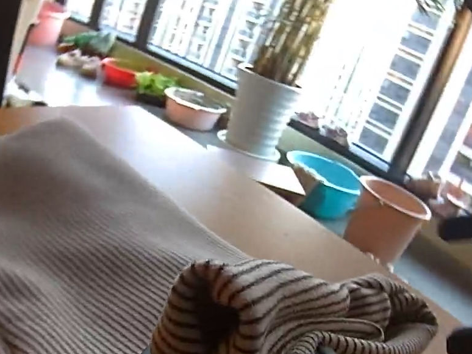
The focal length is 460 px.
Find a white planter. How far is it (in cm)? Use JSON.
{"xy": [264, 104], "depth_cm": 197.6}
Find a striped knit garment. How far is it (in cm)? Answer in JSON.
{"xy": [27, 256], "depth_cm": 18.6}
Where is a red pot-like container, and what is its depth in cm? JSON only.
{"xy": [119, 77], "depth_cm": 265.8}
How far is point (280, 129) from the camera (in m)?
2.099
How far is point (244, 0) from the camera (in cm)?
251.3
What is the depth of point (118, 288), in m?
0.196
